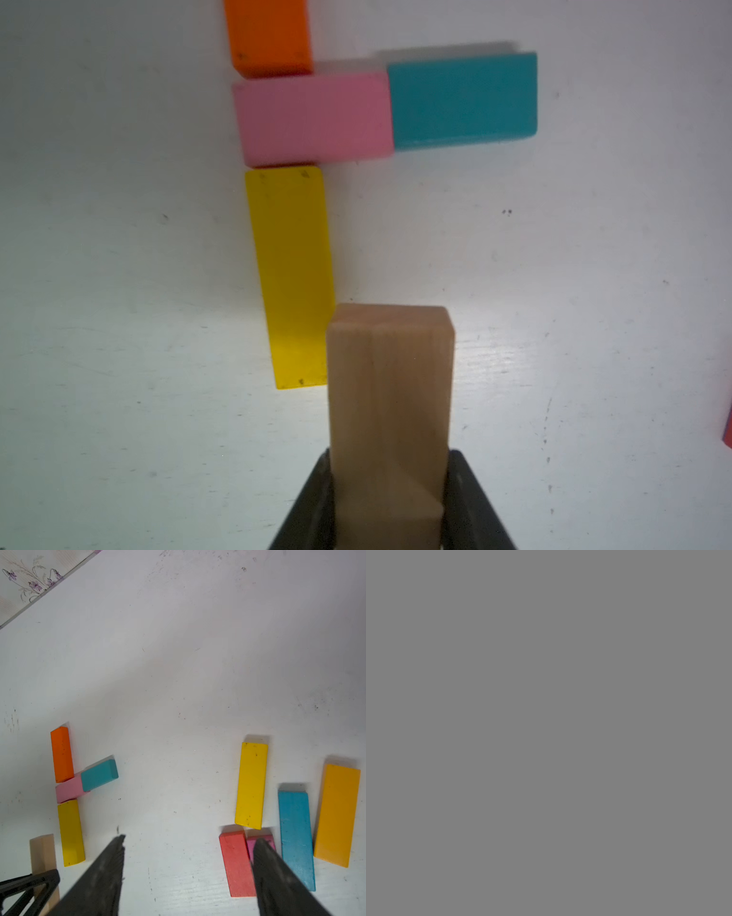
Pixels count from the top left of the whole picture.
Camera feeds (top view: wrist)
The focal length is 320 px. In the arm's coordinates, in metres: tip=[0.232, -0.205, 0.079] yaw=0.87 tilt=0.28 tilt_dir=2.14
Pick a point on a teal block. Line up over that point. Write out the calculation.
Teal block: at (463, 99)
Where the gripper would land: (394, 466)
Gap right in the picture ≈ 0.032 m
Gap up in the picture ≈ 0.109 m
Picture right, in the arm's axes = (cos(yaw), sin(yaw)) = (cos(0.87), sin(0.87)) = (0.645, 0.764)
Picture up, in the arm's axes = (-sin(yaw), cos(yaw)) = (-0.764, 0.645)
Move = gap right × picture right + gap up × picture up = 0.032 × (0.645, 0.764) + 0.109 × (-0.764, 0.645) = (-0.063, 0.095) m
Target = tip + move = (0.232, -0.205) + (-0.063, 0.095) = (0.169, -0.110) m
Length of the move = √((-0.063)² + 0.095²) = 0.114 m
Lined up before the move (within 0.02 m)? 0.114 ≥ 0.02, so no
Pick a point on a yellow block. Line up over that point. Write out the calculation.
Yellow block: at (290, 277)
Where the gripper would land: (394, 466)
Gap right in the picture ≈ -0.039 m
Gap up in the picture ≈ 0.044 m
Picture right, in the arm's axes = (cos(yaw), sin(yaw)) = (cos(0.87), sin(0.87)) = (0.645, 0.764)
Picture up, in the arm's axes = (-sin(yaw), cos(yaw)) = (-0.764, 0.645)
Move = gap right × picture right + gap up × picture up = -0.039 × (0.645, 0.764) + 0.044 × (-0.764, 0.645) = (-0.059, -0.001) m
Target = tip + move = (0.232, -0.205) + (-0.059, -0.001) = (0.173, -0.206) m
Length of the move = √((-0.059)² + (-0.001)²) = 0.059 m
Lined up before the move (within 0.02 m)? 0.059 ≥ 0.02, so no
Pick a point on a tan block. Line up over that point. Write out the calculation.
Tan block: at (389, 399)
Where the gripper would land: (394, 466)
Gap right in the picture ≈ -0.002 m
Gap up in the picture ≈ 0.031 m
Picture right, in the arm's axes = (cos(yaw), sin(yaw)) = (cos(0.87), sin(0.87)) = (0.645, 0.764)
Picture up, in the arm's axes = (-sin(yaw), cos(yaw)) = (-0.764, 0.645)
Move = gap right × picture right + gap up × picture up = -0.002 × (0.645, 0.764) + 0.031 × (-0.764, 0.645) = (-0.025, 0.018) m
Target = tip + move = (0.232, -0.205) + (-0.025, 0.018) = (0.207, -0.187) m
Length of the move = √((-0.025)² + 0.018²) = 0.031 m
Lined up before the move (within 0.02 m)? 0.031 ≥ 0.02, so no
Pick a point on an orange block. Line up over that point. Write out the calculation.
Orange block: at (269, 37)
Where the gripper would land: (394, 466)
Gap right in the picture ≈ -0.042 m
Gap up in the picture ≈ 0.128 m
Picture right, in the arm's axes = (cos(yaw), sin(yaw)) = (cos(0.87), sin(0.87)) = (0.645, 0.764)
Picture up, in the arm's axes = (-sin(yaw), cos(yaw)) = (-0.764, 0.645)
Move = gap right × picture right + gap up × picture up = -0.042 × (0.645, 0.764) + 0.128 × (-0.764, 0.645) = (-0.125, 0.050) m
Target = tip + move = (0.232, -0.205) + (-0.125, 0.050) = (0.107, -0.155) m
Length of the move = √((-0.125)² + 0.050²) = 0.135 m
Lined up before the move (within 0.02 m)? 0.135 ≥ 0.02, so no
